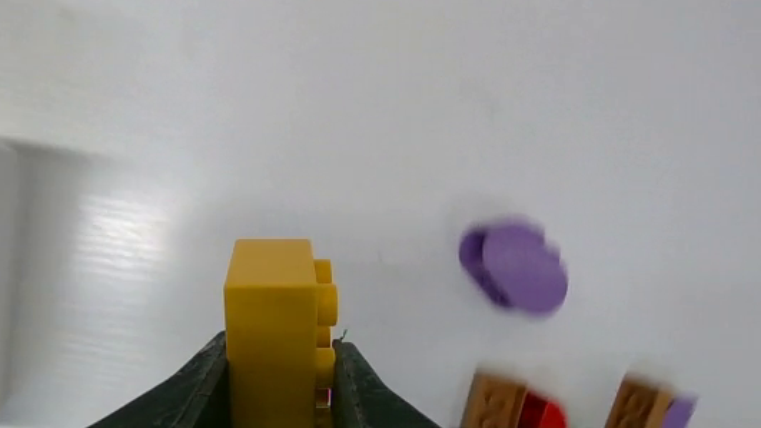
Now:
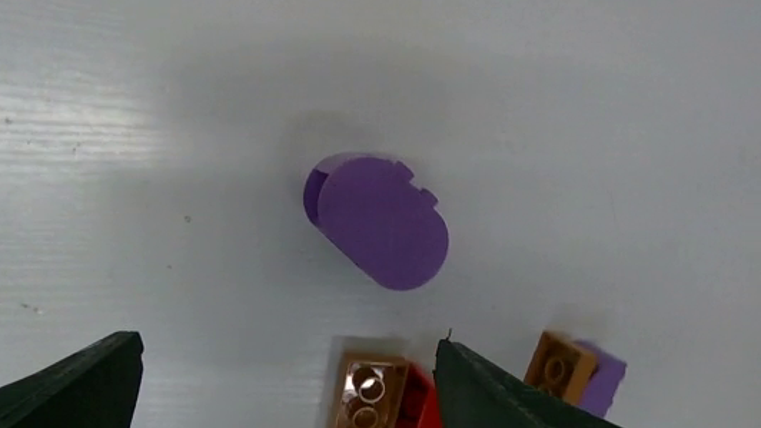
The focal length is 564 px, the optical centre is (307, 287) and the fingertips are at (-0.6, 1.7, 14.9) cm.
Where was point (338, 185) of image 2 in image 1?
[497, 240]
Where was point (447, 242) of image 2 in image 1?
[566, 285]
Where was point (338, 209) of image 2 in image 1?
[496, 256]
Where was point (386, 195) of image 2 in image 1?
[529, 248]
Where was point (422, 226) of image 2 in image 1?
[552, 271]
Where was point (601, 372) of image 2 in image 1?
[676, 404]
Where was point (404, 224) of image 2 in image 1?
[539, 269]
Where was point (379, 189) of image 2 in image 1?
[524, 245]
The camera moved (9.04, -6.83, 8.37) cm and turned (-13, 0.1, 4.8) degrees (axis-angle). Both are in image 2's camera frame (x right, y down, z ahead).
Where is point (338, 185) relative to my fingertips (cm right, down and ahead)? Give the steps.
Match in image 1: (497, 240)
Lens distortion: small
Corrected for the turn = (497, 240) rotated by (13, -0.1, -4.8) degrees = (495, 90)
Shift in x = 495 - 338 = 157 px
Pixels from centre = 495 - 307 = 188 px
Depth = (focal length × move right - pixels from centre × move ahead) / shift = (564 × 9.04 - 188 × 8.37) / 157 = (5098.56 - 1573.56) / 157 = 3525 / 157 = 22.5 cm
Right of the camera = (x - centre x) × depth / focal length = (338 - 307) × 22.5 / 564 = 1.2 cm
Down from the camera = (y - centre y) × depth / focal length = (185 - 287) × 22.5 / 564 = -4.1 cm
From the fingertips = (right, down, depth) - fingertips = (1.2, -4.1, 22.5) - (-0.6, 1.7, 14.9) = (1.8, -5.8, 7.6) cm
Between the fingers? no
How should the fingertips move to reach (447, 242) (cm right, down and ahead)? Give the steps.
Match in image 1: (566, 285)
Lens distortion: small
Corrected for the turn = (566, 285) rotated by (13, -0.1, -4.8) degrees = (566, 132)
Shift in x = 566 - 447 = 119 px
Pixels from centre = 566 - 307 = 259 px
Depth = (focal length × move right - pixels from centre × move ahead) / shift = (564 × 9.04 - 259 × 8.37) / 119 = (5098.56 - 2167.83) / 119 = 2930.73 / 119 = 24.6 cm
Right of the camera = (x - centre x) × depth / focal length = (447 - 307) × 24.6 / 564 = 6.1 cm
Down from the camera = (y - centre y) × depth / focal length = (242 - 287) × 24.6 / 564 = -2.0 cm
From the fingertips = (right, down, depth) - fingertips = (6.1, -2.0, 24.6) - (-0.6, 1.7, 14.9) = (6.7, -3.7, 9.7) cm
Between the fingers? no
